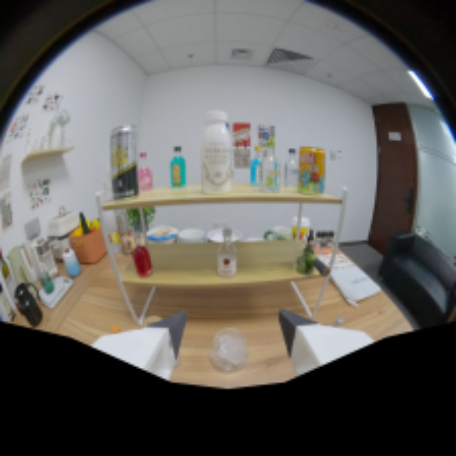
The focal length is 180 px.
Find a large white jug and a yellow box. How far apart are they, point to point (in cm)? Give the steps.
Large white jug: pixel (216, 153), depth: about 27.2 cm
Yellow box: pixel (312, 169), depth: about 28.9 cm
Offset in the image plane: about 17.5 cm
Depth offset = 28.9 - 27.2 = 1.7 cm
Total distance = sqrt(offset in the image plane^2 + depth offset^2) = sqrt(17.5^2 + 1.7^2) = 17.6 cm
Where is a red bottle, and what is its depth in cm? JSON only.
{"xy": [141, 259], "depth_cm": 33.6}
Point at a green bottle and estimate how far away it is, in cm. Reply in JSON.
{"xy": [308, 255], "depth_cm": 35.2}
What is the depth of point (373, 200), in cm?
221.1
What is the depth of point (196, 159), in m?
1.941
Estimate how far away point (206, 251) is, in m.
0.473
